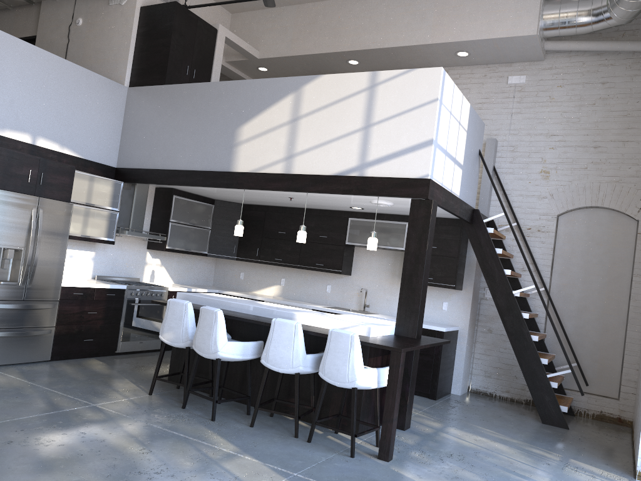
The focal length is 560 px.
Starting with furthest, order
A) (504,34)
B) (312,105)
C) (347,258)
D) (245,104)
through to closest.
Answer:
(347,258), (504,34), (245,104), (312,105)

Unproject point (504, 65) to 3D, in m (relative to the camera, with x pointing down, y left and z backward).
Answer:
(-2.58, -2.59, -7.81)

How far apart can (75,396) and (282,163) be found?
3.12m

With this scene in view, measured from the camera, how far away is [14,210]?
5.58m

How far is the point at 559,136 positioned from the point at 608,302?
224 centimetres

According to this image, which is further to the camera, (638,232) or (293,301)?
(293,301)

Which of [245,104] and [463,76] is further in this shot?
[463,76]

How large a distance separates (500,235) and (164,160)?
4.41 m

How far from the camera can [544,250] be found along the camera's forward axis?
733cm

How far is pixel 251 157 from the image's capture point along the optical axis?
20.9 ft

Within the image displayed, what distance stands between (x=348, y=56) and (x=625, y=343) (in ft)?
17.9

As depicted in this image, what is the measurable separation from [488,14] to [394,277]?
3.67 meters

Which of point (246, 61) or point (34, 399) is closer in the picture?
point (34, 399)

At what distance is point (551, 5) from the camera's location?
695cm

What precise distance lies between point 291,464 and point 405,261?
2.25 meters

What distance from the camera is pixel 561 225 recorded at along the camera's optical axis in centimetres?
732

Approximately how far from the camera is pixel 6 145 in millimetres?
6108

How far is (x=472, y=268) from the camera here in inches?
290

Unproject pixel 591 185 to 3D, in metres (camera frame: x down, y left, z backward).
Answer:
(-0.82, -3.48, -7.13)

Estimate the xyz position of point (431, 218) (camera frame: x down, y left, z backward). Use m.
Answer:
(-0.29, -1.06, -5.30)

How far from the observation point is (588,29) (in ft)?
22.5

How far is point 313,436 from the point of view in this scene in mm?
4655

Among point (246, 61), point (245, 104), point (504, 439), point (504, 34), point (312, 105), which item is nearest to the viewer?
point (504, 439)
